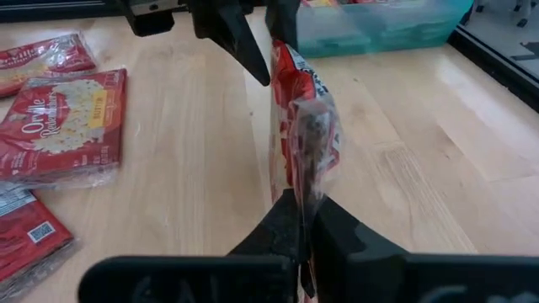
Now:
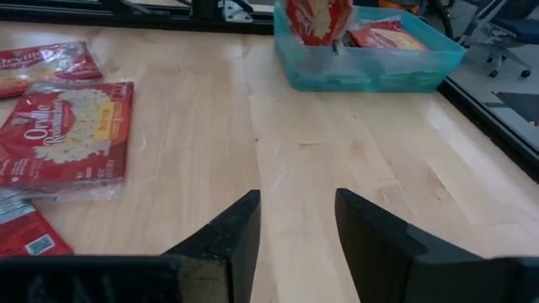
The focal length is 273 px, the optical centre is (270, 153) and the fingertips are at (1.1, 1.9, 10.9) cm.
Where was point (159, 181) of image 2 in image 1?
[154, 163]
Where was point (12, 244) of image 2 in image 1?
[15, 232]
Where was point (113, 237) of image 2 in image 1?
[111, 221]
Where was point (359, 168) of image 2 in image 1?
[360, 132]
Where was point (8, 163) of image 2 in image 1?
[8, 157]
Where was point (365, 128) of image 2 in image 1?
[366, 90]
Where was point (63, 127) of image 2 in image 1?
[58, 119]
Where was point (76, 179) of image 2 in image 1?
[73, 167]
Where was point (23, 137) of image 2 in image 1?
[21, 132]
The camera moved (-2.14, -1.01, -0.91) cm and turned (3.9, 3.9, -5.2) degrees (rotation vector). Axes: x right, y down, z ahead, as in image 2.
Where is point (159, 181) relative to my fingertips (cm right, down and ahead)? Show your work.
Match in image 1: (154, 163)
Lens distortion: small
Corrected for the turn = (154, 163) rotated by (-3.9, -3.9, 5.2) degrees = (130, 170)
Parallax in x = 130 - 159 = -29 px
Pixels from centre = 130 - 270 = -140 px
Depth = (focal length * move right - pixels from centre * move ahead) / parallax = (273 * (-2.14) - (-140) * (-0.91)) / (-29) = (-584.22 - 127.4) / (-29) = -711.62 / (-29) = 24.5 cm
Right of the camera: about -10.1 cm
Down from the camera: about 2.6 cm
Offset = (right, down, depth) - fingertips = (-10.1, 2.6, 24.5) - (1.1, 1.9, 10.9) = (-11.2, 0.7, 13.6) cm
Would closing now pinch that exact spot? no
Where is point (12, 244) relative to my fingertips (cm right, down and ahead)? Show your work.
Match in image 1: (15, 232)
Lens distortion: small
Corrected for the turn = (15, 232) rotated by (-3.9, -3.9, 5.2) degrees = (-36, 232)
Parallax in x = -36 - 12 = -48 px
Pixels from centre = -36 - 270 = -306 px
Depth = (focal length * move right - pixels from centre * move ahead) / parallax = (273 * (-2.14) - (-306) * (-0.91)) / (-48) = (-584.22 - 278.46) / (-48) = -862.68 / (-48) = 18.0 cm
Right of the camera: about -17.3 cm
Down from the camera: about 6.1 cm
Offset = (right, down, depth) - fingertips = (-17.3, 6.1, 18.0) - (1.1, 1.9, 10.9) = (-18.4, 4.2, 7.1) cm
Would closing now pinch that exact spot? no
